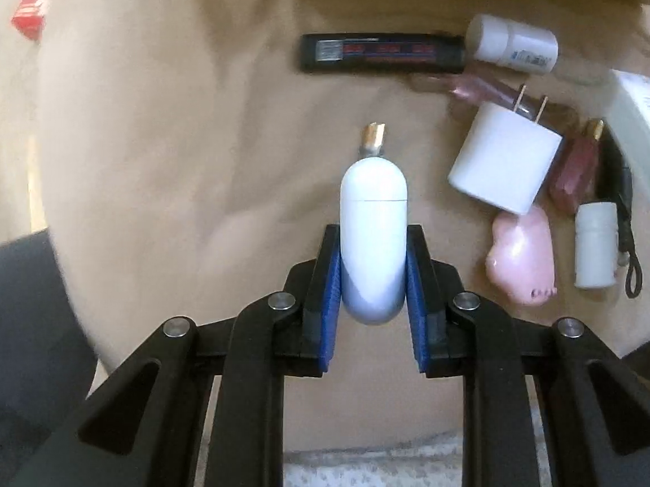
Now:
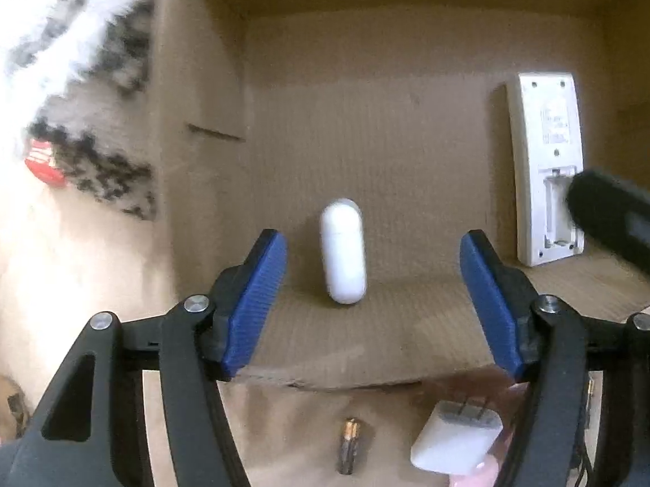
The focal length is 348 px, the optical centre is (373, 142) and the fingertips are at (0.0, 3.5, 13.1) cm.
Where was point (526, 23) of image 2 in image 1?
out of view
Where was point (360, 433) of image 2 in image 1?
[384, 143]
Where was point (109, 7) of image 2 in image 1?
out of view
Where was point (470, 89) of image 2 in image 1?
out of view
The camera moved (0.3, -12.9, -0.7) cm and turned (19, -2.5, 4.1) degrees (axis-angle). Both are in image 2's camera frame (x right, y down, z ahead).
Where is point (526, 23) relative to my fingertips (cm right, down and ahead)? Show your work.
Same point in image 1: out of view, so can't triangulate
Depth ≈ 21.5 cm
Right of the camera ≈ 10.6 cm
Down from the camera ≈ -8.3 cm
Offset = (right, down, depth) - fingertips = (10.6, -8.3, 21.5) - (0.0, 3.5, 13.1) = (10.6, -11.8, 8.4) cm
Between the fingers? no
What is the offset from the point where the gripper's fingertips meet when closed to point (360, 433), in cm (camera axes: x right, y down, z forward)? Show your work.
Same point in image 1: (384, 143)
Lens distortion: too large to triangulate
Depth ≈ 15.2 cm
Right of the camera ≈ -0.8 cm
Down from the camera ≈ 17.2 cm
Offset = (right, down, depth) - fingertips = (-0.8, 17.2, 15.2) - (0.0, 3.5, 13.1) = (-0.8, 13.7, 2.1) cm
Between the fingers? no
